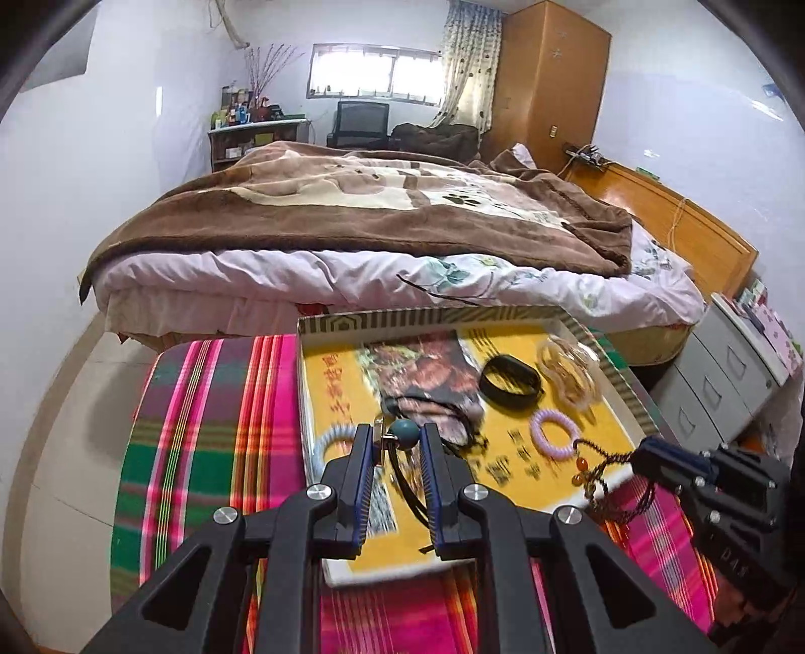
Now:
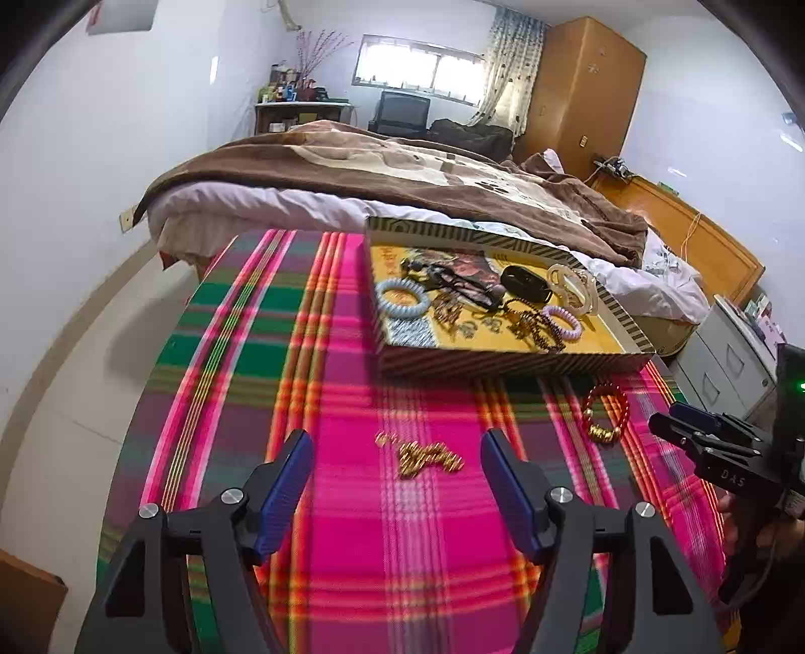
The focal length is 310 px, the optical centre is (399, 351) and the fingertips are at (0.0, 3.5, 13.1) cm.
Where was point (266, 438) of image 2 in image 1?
out of view
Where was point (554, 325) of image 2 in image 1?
[547, 446]
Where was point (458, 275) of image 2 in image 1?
[423, 394]
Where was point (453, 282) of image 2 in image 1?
[417, 409]
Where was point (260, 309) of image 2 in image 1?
[190, 491]
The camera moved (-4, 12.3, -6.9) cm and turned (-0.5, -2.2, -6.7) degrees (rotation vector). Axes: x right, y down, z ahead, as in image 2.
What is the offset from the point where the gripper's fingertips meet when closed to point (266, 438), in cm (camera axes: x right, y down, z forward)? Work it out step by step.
Same point in image 1: out of view, so can't triangulate
Depth by eye ≈ 17.2 cm
Right of the camera ≈ -8.1 cm
Down from the camera ≈ 5.3 cm
Offset = (right, down, depth) - fingertips = (-8.1, 5.3, 17.2) - (0.0, 3.5, 13.1) = (-8.1, 1.8, 4.1) cm
Would closing now pinch that exact spot? no
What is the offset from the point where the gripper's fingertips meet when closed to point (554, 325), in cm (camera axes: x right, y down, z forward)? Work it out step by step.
Same point in image 1: (547, 446)
Lens distortion: too large to triangulate
Depth by eye ≈ 30.0 cm
Right of the camera ≈ 16.6 cm
Down from the camera ≈ -2.8 cm
Offset = (right, down, depth) - fingertips = (16.6, -2.8, 30.0) - (0.0, 3.5, 13.1) = (16.6, -6.3, 16.9) cm
Would closing now pinch that exact spot? no
